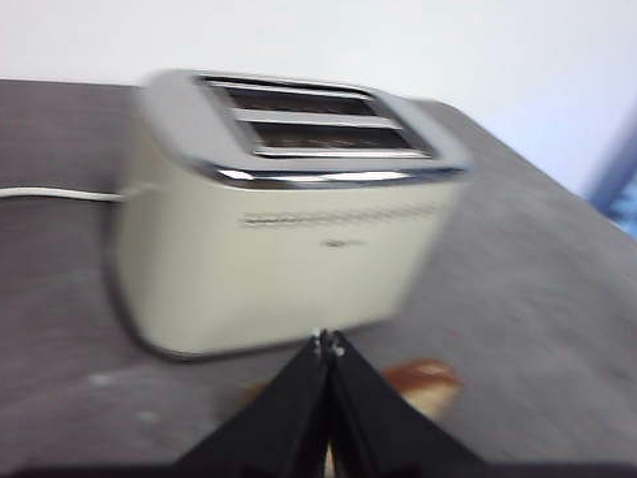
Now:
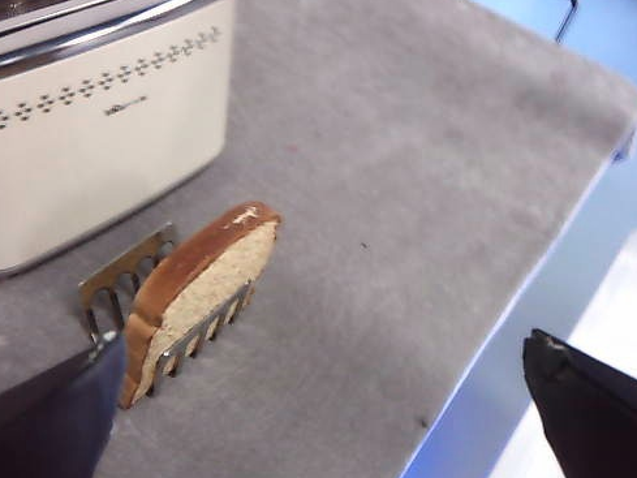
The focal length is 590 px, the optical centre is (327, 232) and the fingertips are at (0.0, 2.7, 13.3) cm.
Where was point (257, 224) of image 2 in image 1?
[442, 384]
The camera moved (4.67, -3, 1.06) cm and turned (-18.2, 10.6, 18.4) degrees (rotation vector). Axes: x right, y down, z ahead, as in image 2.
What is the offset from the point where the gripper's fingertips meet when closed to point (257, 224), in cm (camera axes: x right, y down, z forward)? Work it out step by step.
Same point in image 1: (442, 384)
Lens distortion: small
With the camera's turn undone = (442, 384) rotated by (18.2, -10.6, -18.4) degrees = (342, 170)
Parallax in x = 342 - 257 = 85 px
Pixels from centre = 342 - 327 = 15 px
Depth = (focal length * move right - pixels from centre * move ahead) / parallax = (590 * 4.67 - 15 * 1.06) / 85 = (2755.3 - 15.9) / 85 = 2739.4 / 85 = 32.2 cm
Right of the camera = (x - centre x) * depth / focal length = (257 - 327) * 32.2 / 590 = -3.8 cm
Down from the camera = (y - centre y) * depth / focal length = (224 - 232) * 32.2 / 590 = -0.4 cm
Offset = (right, down, depth) - fingertips = (-3.8, -0.4, 32.2) - (0.0, 2.7, 13.3) = (-3.8, -3.1, 18.9) cm
Between the fingers? no
